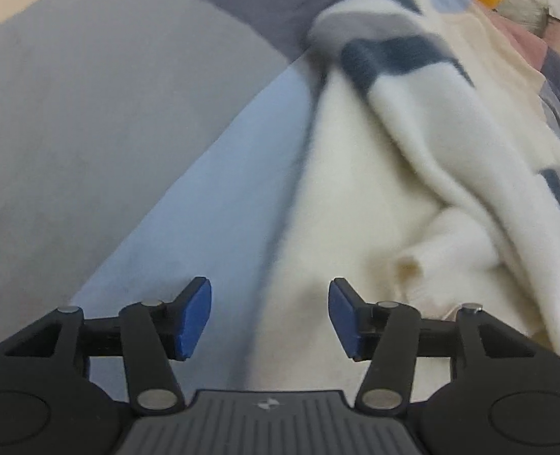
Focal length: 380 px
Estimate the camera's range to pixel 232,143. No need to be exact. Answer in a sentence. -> From the viewpoint of this photo, pixel 232,143 is 23 cm away.
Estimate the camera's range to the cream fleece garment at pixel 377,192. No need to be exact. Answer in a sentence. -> From the viewpoint of this photo, the cream fleece garment at pixel 377,192 is 24 cm away.
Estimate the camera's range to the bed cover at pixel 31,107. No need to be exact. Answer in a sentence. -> From the viewpoint of this photo, the bed cover at pixel 31,107 is 17 cm away.
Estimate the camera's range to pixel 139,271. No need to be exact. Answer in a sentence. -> From the viewpoint of this photo, pixel 139,271 is 17 cm away.
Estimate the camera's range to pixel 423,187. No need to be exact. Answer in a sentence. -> From the viewpoint of this photo, pixel 423,187 is 27 cm away.
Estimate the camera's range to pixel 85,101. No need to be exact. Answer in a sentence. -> From the viewpoint of this photo, pixel 85,101 is 19 cm away.
